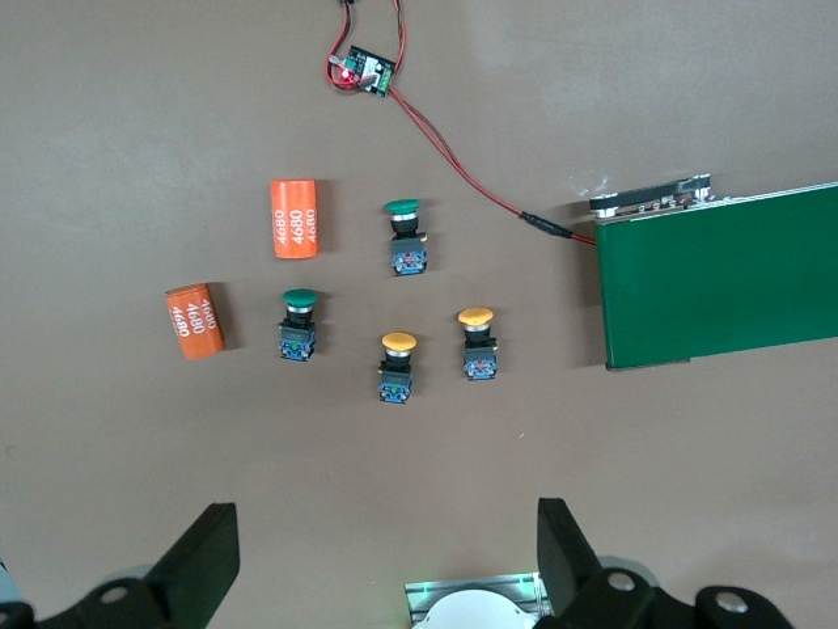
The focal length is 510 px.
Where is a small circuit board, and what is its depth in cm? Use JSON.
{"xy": [368, 68], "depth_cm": 51.1}
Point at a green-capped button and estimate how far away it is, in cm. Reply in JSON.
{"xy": [301, 298], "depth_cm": 57.0}
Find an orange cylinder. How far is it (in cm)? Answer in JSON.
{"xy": [292, 195], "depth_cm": 52.4}
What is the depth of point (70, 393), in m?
0.65
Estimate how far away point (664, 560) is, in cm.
66.4
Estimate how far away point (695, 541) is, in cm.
65.2
